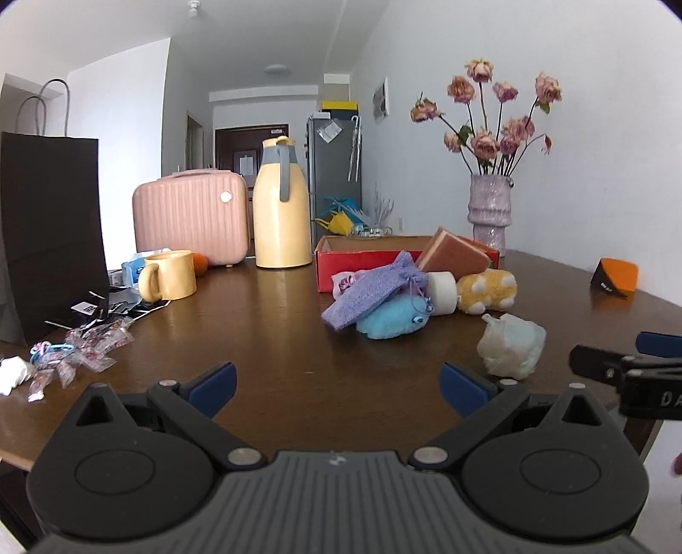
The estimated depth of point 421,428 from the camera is 213 mm.
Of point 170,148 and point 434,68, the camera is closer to point 434,68.
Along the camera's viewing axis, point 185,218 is 702 mm out.
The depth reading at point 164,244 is 705 mm.
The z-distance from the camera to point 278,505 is 43 mm.
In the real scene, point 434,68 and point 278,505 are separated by 1910 mm, point to point.
